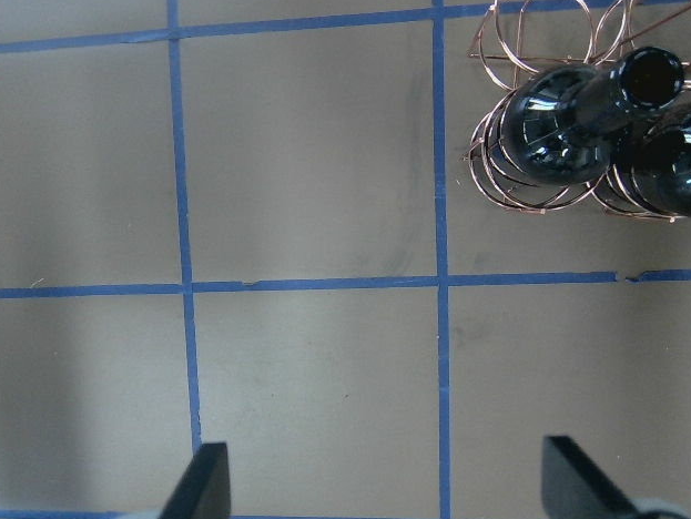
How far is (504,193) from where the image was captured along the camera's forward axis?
451mm

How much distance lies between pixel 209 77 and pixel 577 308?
0.40 meters

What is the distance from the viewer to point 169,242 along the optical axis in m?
0.50

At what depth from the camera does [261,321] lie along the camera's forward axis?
0.50 m

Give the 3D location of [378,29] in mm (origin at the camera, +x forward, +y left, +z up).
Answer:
(460, -30, 207)

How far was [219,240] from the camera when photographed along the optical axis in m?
0.50

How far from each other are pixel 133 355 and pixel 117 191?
16.5cm

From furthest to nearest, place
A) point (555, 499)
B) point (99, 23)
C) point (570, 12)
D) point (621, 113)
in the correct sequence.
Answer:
point (99, 23), point (570, 12), point (621, 113), point (555, 499)

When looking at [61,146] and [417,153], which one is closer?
[417,153]

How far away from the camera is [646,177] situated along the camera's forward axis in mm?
322

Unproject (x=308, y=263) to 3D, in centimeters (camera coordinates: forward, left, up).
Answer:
(49.1, 3.5, -0.4)

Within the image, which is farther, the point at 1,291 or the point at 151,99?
the point at 1,291

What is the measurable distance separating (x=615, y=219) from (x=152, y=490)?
528 millimetres

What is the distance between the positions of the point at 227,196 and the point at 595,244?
34.2 centimetres

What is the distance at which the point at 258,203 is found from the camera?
1.605 ft

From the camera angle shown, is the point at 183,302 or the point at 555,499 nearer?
the point at 555,499

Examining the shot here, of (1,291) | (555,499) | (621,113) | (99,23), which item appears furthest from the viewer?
(1,291)

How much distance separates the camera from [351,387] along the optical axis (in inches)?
19.70

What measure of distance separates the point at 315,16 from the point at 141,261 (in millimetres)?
286

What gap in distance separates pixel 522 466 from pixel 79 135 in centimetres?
53.6

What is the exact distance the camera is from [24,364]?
1.753 ft

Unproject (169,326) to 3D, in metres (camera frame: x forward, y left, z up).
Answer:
(0.513, 0.176, -0.067)

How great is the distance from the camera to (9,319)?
1.740 feet
